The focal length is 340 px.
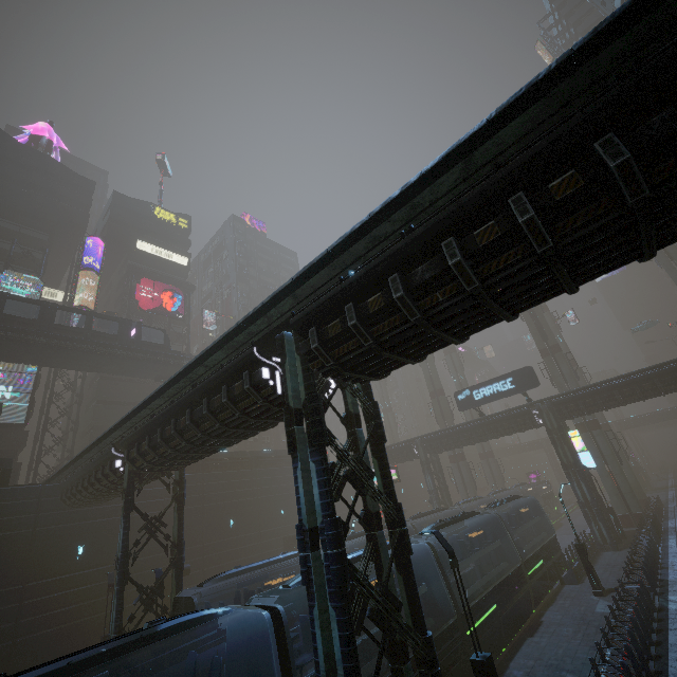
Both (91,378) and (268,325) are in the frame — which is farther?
(91,378)

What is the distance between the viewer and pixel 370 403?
10859mm

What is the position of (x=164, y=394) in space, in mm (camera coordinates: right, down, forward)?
(-6964, 2223, 13547)

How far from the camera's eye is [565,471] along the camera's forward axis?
95.5ft

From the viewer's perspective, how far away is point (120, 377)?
138ft

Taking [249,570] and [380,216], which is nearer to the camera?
[380,216]

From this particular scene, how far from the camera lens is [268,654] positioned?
8414mm

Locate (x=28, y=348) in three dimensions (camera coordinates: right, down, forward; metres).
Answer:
(-26.23, 0.85, 28.59)

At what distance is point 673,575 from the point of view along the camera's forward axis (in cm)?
1930

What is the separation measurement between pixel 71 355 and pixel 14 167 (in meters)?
30.5

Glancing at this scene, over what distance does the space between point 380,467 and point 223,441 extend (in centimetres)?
760

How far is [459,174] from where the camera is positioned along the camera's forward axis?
6441 millimetres

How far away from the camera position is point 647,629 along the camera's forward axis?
13188 mm

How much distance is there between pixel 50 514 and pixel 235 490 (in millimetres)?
14747

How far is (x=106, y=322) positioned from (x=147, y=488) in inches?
909

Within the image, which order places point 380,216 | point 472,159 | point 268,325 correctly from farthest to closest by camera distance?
point 268,325 → point 380,216 → point 472,159

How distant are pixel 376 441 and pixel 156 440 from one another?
10.2 m

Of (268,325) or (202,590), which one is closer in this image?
(268,325)

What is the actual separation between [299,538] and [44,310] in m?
33.3

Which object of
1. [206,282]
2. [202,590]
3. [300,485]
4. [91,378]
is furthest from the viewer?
[206,282]

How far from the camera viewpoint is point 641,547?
76.6 feet

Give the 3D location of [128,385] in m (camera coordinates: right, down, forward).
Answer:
(-25.61, 5.74, 41.28)

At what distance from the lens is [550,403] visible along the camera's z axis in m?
30.9
